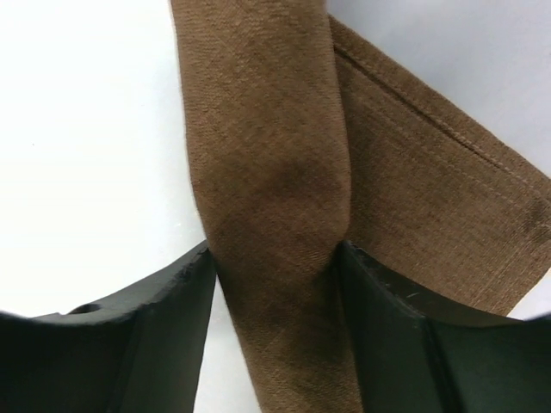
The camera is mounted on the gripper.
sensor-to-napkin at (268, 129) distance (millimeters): 122
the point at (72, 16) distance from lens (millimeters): 149
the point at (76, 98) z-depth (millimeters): 155
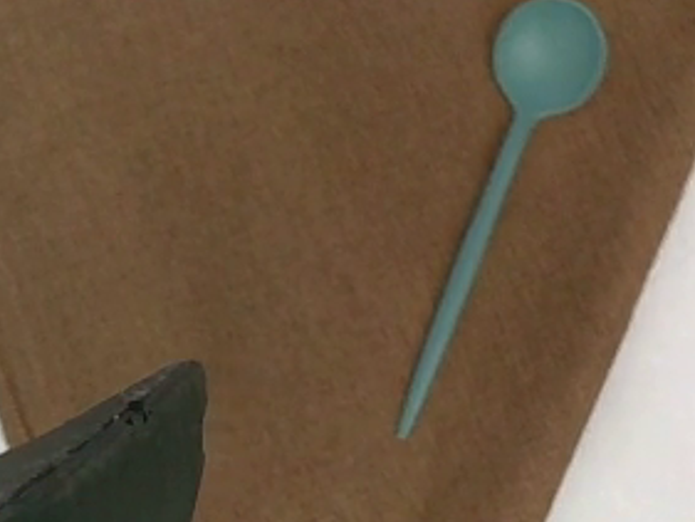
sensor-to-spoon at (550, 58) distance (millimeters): 359
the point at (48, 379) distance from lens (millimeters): 387
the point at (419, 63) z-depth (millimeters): 372
